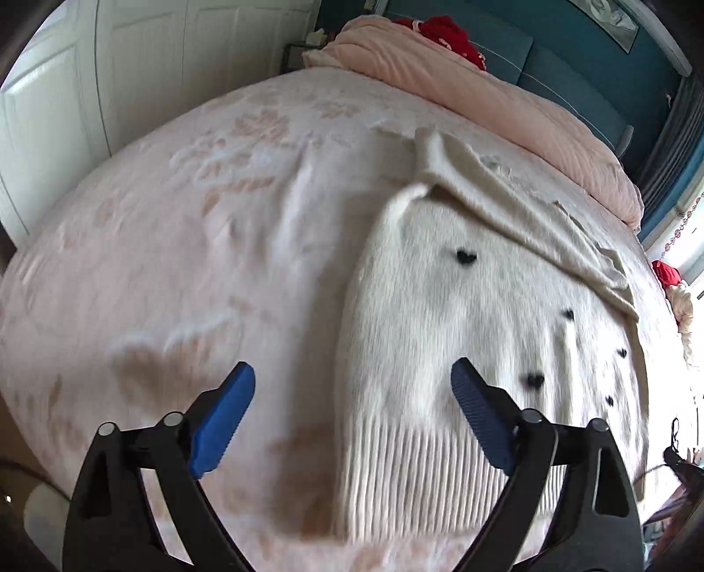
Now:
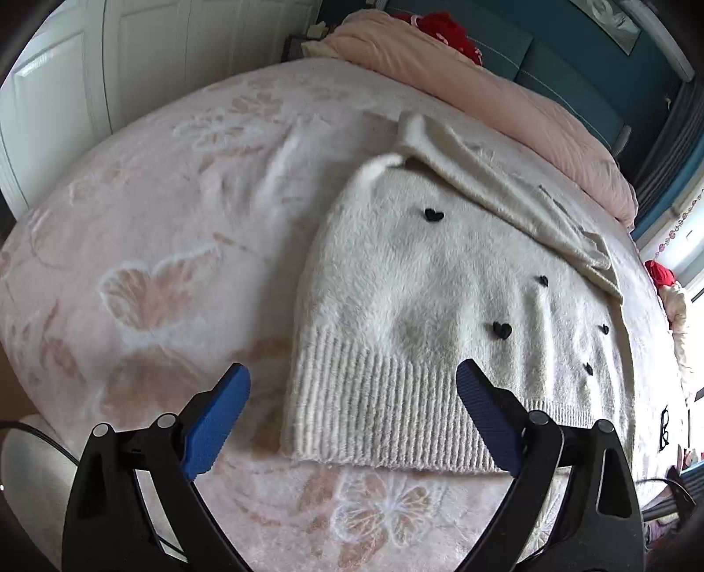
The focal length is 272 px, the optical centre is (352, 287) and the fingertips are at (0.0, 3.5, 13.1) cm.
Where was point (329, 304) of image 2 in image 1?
[372, 388]
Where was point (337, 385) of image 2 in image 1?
[386, 470]
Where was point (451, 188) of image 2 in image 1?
[478, 219]
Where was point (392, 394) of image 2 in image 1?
[438, 471]
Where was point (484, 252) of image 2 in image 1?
[516, 293]
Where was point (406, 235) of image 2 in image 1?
[441, 286]
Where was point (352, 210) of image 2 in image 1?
[383, 262]
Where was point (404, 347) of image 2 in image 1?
[447, 418]
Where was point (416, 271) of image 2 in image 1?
[453, 330]
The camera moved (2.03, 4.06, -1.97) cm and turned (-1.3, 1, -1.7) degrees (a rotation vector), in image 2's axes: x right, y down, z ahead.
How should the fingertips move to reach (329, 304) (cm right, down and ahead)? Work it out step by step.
In image 1: (372, 388)
Lens distortion: small
Without the rotation = (372, 388) rotated by (1.3, -1, 1.7) degrees = (364, 381)
Shift in y = 381 - 304 = 77 px
Pixels from centre = 381 - 287 = 94 px
Depth = (focal length * move down - pixels from centre * move ahead) / shift = (272 * 4.06 - 94 * (-1.97)) / 77 = (1104.32 - (-185.18)) / 77 = 1289.5 / 77 = 16.7 cm
Right of the camera = (x - centre x) * depth / focal length = (329 - 352) * 16.7 / 272 = -1.4 cm
Down from the camera = (y - centre y) * depth / focal length = (304 - 287) * 16.7 / 272 = 1.0 cm
Offset = (right, down, depth) - fingertips = (-1.4, 1.0, 16.7) - (0.0, 3.5, 13.1) = (-1.4, -2.5, 3.6) cm
Between the fingers? no
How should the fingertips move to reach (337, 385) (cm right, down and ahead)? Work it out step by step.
In image 1: (386, 470)
Lens distortion: too large to triangulate
Depth by eye: about 13.7 cm
Right of the camera: about -0.8 cm
Down from the camera: about 5.2 cm
Offset = (right, down, depth) - fingertips = (-0.8, 5.2, 13.7) - (0.0, 3.5, 13.1) = (-0.8, 1.7, 0.6) cm
Between the fingers? no
